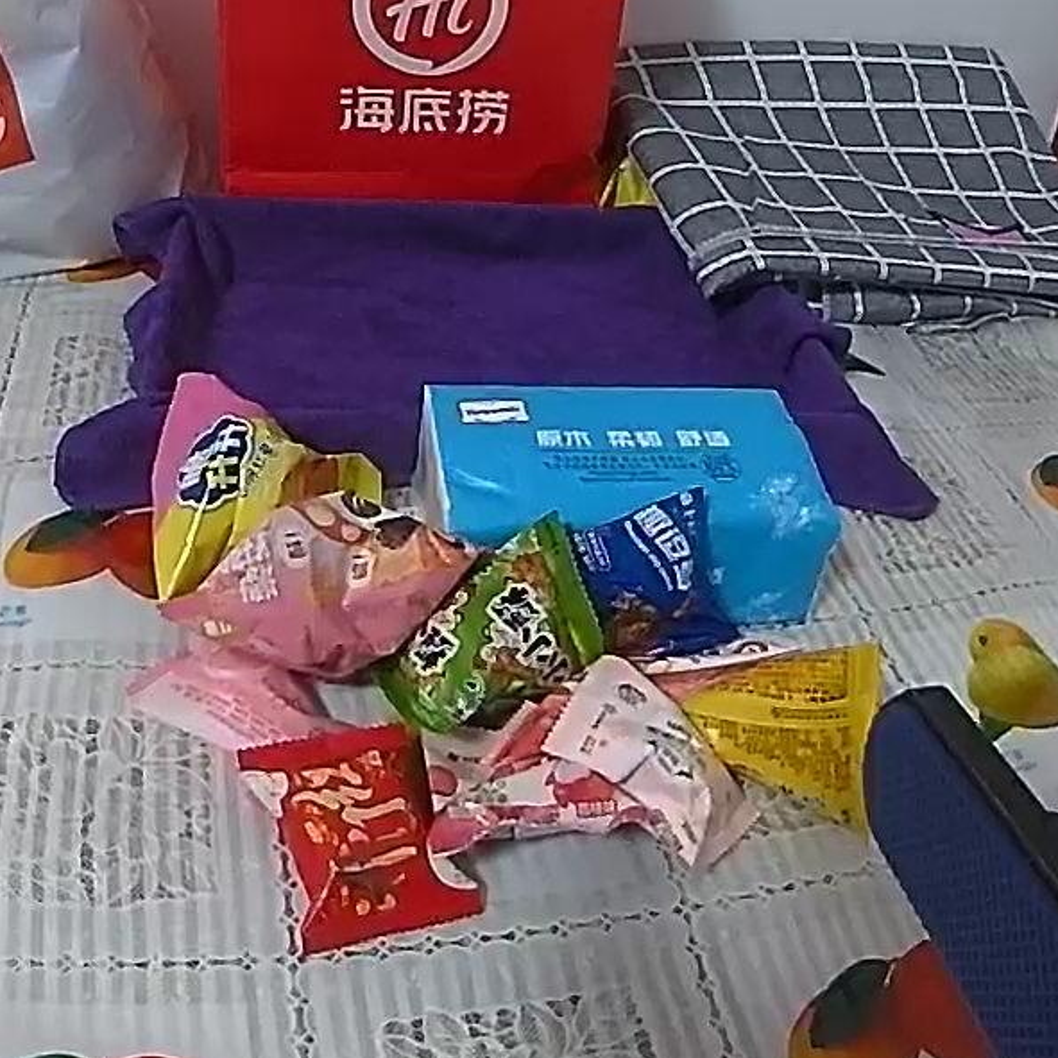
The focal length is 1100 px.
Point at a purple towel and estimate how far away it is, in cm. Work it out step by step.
Pixel: (323, 312)
Edge pixels: (132, 352), (839, 360)
Size in the image = √((839 - 132)² + (360 - 352)²) = 707 px
Physical size ≈ 34.5 cm
Distance = focal length × physical size / size in the image = 1100 × 34.5 / 707 = 53.7 cm
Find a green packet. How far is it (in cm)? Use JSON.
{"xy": [512, 636], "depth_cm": 36.0}
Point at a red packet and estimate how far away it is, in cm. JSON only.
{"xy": [353, 790], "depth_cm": 31.6}
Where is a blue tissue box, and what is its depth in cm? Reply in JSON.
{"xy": [502, 459], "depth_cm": 40.5}
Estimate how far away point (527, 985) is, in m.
0.290
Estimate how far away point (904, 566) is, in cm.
45.5
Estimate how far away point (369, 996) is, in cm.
28.6
